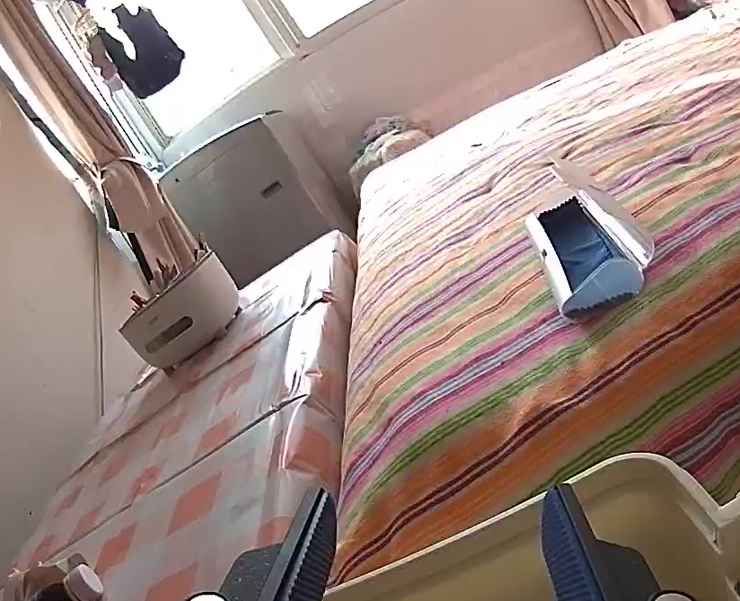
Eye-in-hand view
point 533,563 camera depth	204 mm
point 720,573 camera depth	147 mm
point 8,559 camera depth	772 mm
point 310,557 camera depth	94 mm
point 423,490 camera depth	279 mm
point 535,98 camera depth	1144 mm
